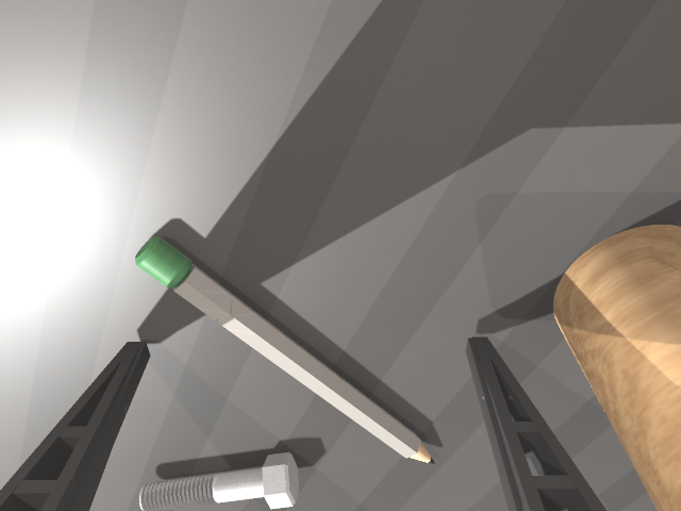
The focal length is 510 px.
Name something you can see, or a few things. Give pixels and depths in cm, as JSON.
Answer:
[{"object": "bolt", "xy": [228, 487], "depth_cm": 14.4}, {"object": "pencil", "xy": [273, 344], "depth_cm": 11.5}]

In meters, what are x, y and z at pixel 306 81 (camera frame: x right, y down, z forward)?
(-0.006, -0.030, 0.088)

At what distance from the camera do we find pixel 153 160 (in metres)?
0.096

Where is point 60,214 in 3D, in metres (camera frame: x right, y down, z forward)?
(-0.057, -0.008, 0.102)

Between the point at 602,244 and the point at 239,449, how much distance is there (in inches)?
4.37

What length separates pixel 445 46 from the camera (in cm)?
8.5

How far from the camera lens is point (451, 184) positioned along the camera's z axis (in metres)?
0.100

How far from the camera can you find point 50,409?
0.137 m

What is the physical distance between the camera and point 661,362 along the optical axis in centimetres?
8.4

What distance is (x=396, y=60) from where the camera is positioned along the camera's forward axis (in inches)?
3.39

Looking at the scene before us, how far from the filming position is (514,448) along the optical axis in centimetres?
9.2

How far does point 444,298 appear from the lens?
0.116m
